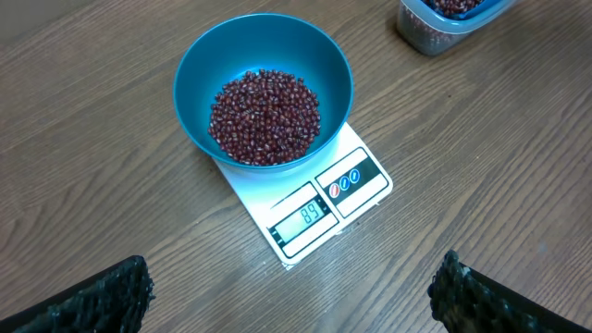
The side-to-side move that centers the gripper on the blue bowl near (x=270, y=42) is one inch to the left.
The forward distance from the fingertips along the approach axis to the scale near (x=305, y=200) is eight inches.
The blue bowl sits thirteen inches from the camera.
